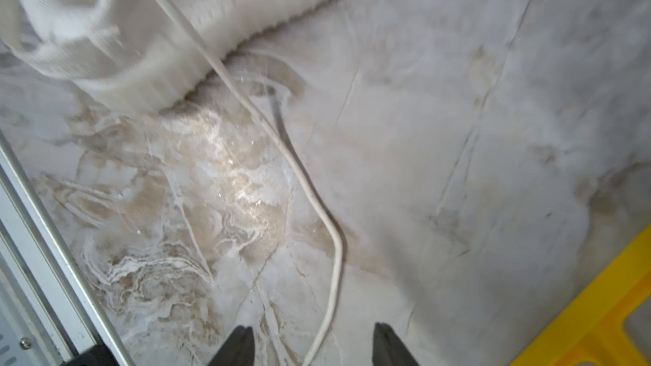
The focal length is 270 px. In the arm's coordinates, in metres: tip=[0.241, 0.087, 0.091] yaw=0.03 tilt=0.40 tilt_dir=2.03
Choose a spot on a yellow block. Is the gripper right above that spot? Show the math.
Yellow block: pixel (600, 333)
Spot straight below the gripper: (336, 257)
Gap right in the image ≈ 0.137 m
Gap up in the image ≈ -0.023 m
Image right, in the arm's axes = (cos(yaw), sin(yaw)) = (cos(0.03), sin(0.03)) = (1.000, 0.030)
Image up, in the arm's axes = (-sin(yaw), cos(yaw)) = (-0.030, 1.000)
Move = gap right × image right + gap up × image up = 0.137 × (1.000, 0.030) + (-0.023) × (-0.030, 1.000) = (0.138, -0.019) m
Goal = tip + move = (0.241, 0.087) + (0.138, -0.019) = (0.379, 0.068) m
Distance to move = √(0.138² + (-0.019)²) = 0.139 m
Lined up (within 0.02 m)? 0.139 ≥ 0.02, so no
